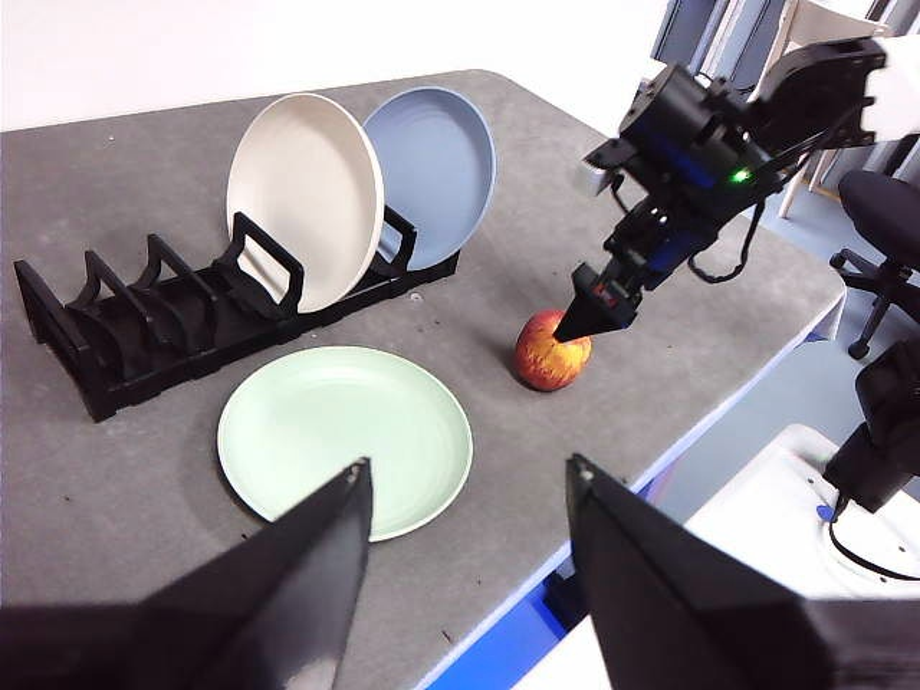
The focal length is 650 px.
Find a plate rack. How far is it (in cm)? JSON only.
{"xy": [132, 344], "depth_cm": 54.9}
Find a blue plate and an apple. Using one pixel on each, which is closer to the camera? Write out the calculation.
Blue plate: at (429, 135), depth: about 72.0 cm
Apple: at (548, 362), depth: about 62.1 cm
Comparison: 62.1 < 72.0
Closer to the camera: apple
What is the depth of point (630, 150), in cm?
49.1
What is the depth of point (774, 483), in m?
0.623
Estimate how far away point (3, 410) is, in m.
0.501
